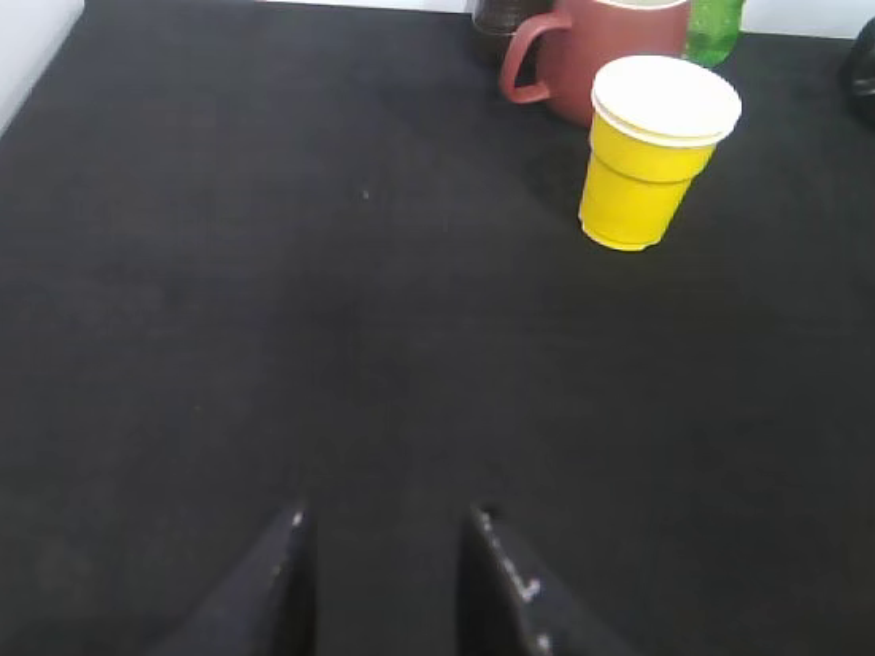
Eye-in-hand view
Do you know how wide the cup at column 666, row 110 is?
5.8 cm
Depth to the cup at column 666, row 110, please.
38.5 cm
